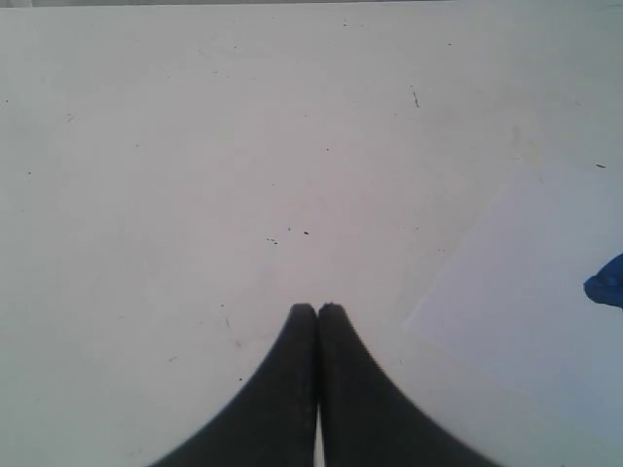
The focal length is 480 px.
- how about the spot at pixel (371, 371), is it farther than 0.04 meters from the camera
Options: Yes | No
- Yes
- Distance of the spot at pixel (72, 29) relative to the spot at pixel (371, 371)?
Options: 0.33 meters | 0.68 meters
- 0.68 meters
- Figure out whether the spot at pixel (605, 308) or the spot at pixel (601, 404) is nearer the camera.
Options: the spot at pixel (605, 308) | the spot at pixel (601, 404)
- the spot at pixel (601, 404)
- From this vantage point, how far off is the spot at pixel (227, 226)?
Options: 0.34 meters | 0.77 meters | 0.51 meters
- 0.34 meters
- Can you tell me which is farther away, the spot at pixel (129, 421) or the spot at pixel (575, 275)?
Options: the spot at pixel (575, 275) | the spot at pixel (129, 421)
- the spot at pixel (575, 275)
